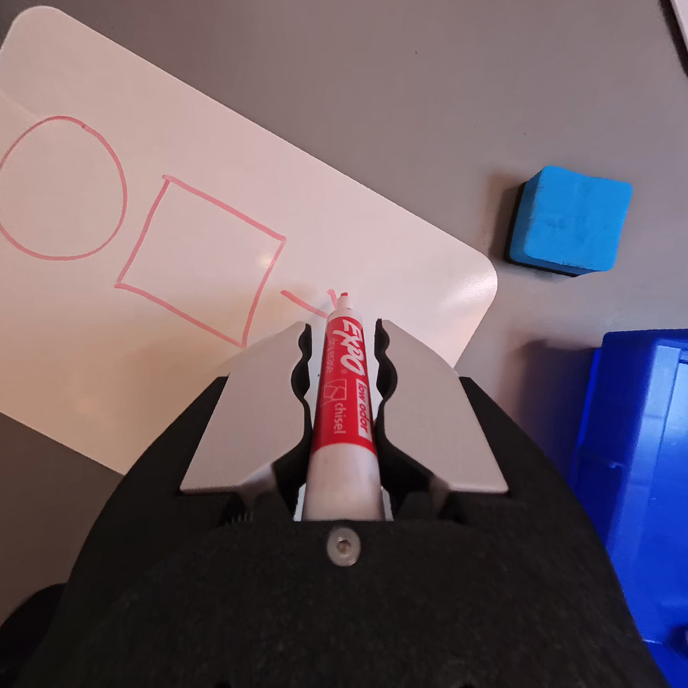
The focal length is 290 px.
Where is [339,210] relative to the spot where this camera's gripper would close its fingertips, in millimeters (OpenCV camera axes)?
(-2, -73, 30)

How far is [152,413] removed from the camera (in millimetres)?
182

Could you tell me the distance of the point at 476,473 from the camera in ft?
0.21

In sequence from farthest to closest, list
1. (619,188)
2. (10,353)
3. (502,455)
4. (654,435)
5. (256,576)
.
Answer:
1. (10,353)
2. (619,188)
3. (654,435)
4. (502,455)
5. (256,576)

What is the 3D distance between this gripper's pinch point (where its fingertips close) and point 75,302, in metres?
0.17

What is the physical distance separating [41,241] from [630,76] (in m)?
0.36

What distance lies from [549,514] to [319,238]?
0.535 feet

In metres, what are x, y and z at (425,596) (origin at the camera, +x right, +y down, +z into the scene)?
(0.012, 0.038, 0.044)

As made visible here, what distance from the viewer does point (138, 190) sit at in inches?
6.82

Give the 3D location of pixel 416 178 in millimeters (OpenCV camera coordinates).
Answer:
(43, -99, 174)

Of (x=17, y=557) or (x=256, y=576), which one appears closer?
(x=256, y=576)

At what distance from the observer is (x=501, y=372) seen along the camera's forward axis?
0.593 ft

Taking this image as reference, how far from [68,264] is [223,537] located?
0.21 meters

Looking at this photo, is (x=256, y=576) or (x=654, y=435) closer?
(x=256, y=576)

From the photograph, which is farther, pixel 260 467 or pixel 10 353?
pixel 10 353

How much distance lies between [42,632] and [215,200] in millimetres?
278

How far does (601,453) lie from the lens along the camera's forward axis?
0.476 ft

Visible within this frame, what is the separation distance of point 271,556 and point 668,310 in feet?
0.84

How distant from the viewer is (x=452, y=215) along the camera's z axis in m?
0.17

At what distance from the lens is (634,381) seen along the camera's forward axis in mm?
135

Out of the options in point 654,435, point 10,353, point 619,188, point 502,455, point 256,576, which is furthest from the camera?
point 10,353

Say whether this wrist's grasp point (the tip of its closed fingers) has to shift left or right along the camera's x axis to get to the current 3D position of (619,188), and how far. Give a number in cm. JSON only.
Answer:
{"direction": "right", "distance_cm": 14.7}

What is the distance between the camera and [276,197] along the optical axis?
174 mm

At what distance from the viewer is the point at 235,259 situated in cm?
17.6

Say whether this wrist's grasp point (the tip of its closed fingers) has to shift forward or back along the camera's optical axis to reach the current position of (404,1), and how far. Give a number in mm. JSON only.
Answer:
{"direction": "forward", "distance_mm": 23}

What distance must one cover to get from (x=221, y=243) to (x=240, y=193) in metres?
0.03

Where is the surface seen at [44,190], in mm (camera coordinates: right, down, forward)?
(-180, -92, 173)
